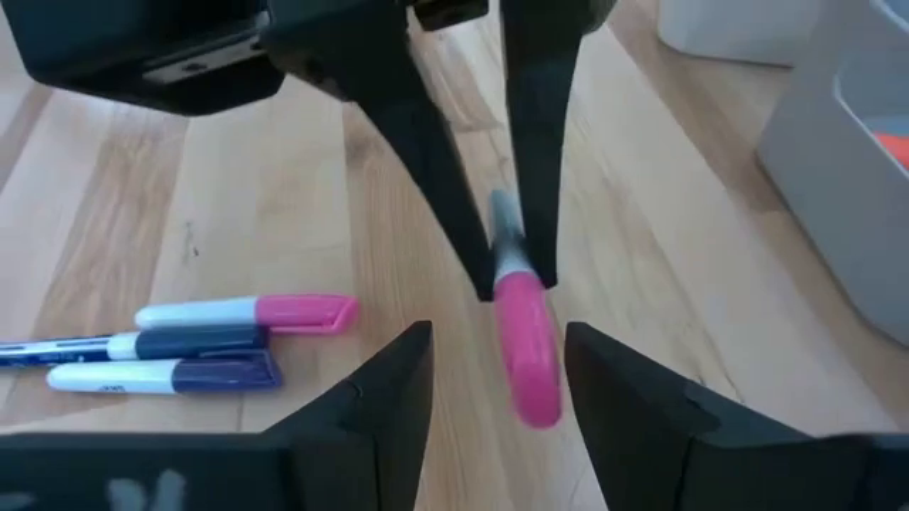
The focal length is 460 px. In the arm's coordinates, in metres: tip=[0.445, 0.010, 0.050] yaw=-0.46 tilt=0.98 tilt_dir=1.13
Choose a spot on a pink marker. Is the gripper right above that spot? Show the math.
Pink marker: at (317, 314)
Spot straight below the gripper: (501, 337)
Error right in the picture: about -0.066 m
Error up in the picture: about 0.036 m
Picture right, in the arm's axes = (cos(yaw), sin(yaw)) = (cos(-0.46), sin(-0.46)) = (0.896, -0.444)
Picture up, in the arm's axes = (-sin(yaw), cos(yaw)) = (0.444, 0.896)
Move = error right * picture right + error up * picture up = -0.066 * (0.896, -0.444) + 0.036 * (0.444, 0.896) = (-0.043, 0.062) m
Goal = tip + move = (0.445, 0.010) + (-0.043, 0.062) = (0.402, 0.072) m
Length of the move = sqrt((-0.043)^2 + 0.062^2) = 0.075 m
Lined up (within 0.02 m)? 0.075 >= 0.02, so no
